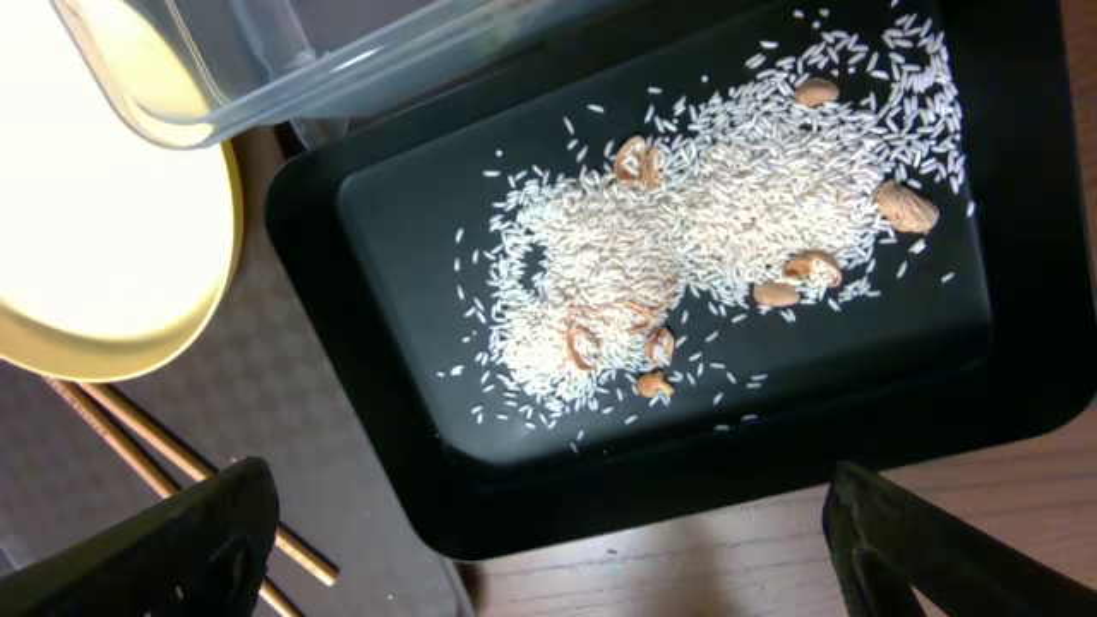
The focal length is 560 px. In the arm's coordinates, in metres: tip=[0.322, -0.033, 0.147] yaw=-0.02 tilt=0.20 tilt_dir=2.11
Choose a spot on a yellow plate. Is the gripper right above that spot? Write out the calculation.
Yellow plate: pixel (120, 206)
Spot straight below the gripper: (582, 297)
Offset right in the image ≈ -0.219 m
Offset up in the image ≈ 0.036 m
Image right, in the arm's axes = (cos(yaw), sin(yaw)) = (cos(-0.02), sin(-0.02)) = (1.000, -0.020)
Image up, in the arm's axes = (-sin(yaw), cos(yaw)) = (0.020, 1.000)
Move = offset right × image right + offset up × image up = -0.219 × (1.000, -0.020) + 0.036 × (0.020, 1.000) = (-0.218, 0.040) m
Goal = tip + move = (0.322, -0.033) + (-0.218, 0.040) = (0.104, 0.007) m
Length of the move = √((-0.218)² + 0.040²) = 0.222 m
Lined up (within 0.02 m)? 0.222 ≥ 0.02, so no
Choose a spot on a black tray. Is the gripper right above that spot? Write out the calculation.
Black tray: pixel (928, 376)
Spot straight below the gripper: (582, 297)
Offset right in the image ≈ 0.150 m
Offset up in the image ≈ -0.033 m
Image right, in the arm's axes = (cos(yaw), sin(yaw)) = (cos(-0.02), sin(-0.02)) = (1.000, -0.020)
Image up, in the arm's axes = (-sin(yaw), cos(yaw)) = (0.020, 1.000)
Move = offset right × image right + offset up × image up = 0.150 × (1.000, -0.020) + (-0.033) × (0.020, 1.000) = (0.149, -0.036) m
Goal = tip + move = (0.322, -0.033) + (0.149, -0.036) = (0.471, -0.069) m
Length of the move = √(0.149² + (-0.036)²) = 0.153 m
Lined up (within 0.02 m)? 0.153 ≥ 0.02, so no
